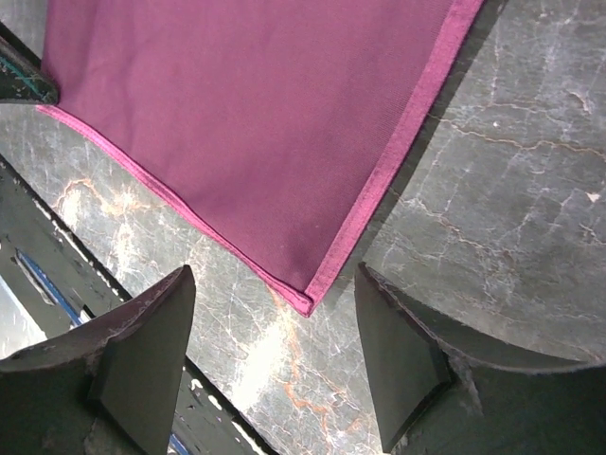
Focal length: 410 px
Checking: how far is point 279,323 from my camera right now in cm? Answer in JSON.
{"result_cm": 20.8}
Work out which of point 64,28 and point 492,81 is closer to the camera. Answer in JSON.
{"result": "point 492,81"}
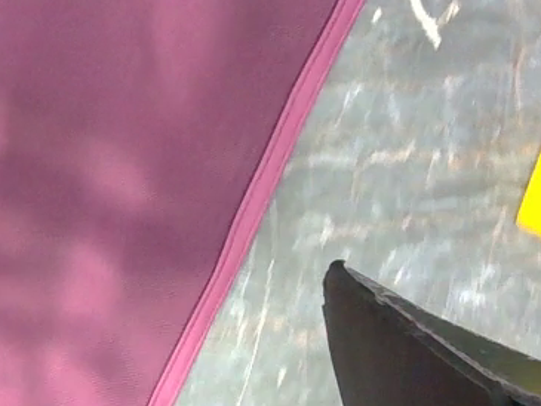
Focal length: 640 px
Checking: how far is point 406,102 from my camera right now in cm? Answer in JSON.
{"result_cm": 19.5}
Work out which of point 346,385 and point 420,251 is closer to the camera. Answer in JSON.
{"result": "point 346,385"}
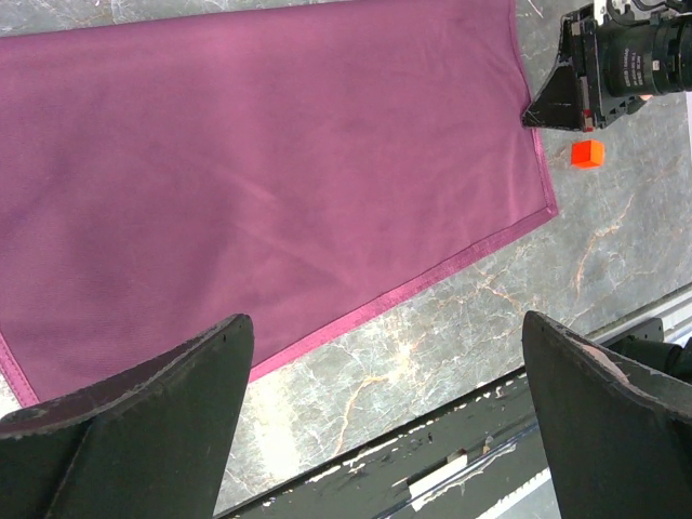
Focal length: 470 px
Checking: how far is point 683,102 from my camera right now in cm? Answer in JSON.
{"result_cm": 66.8}
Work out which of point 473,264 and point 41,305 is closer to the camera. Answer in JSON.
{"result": "point 41,305"}
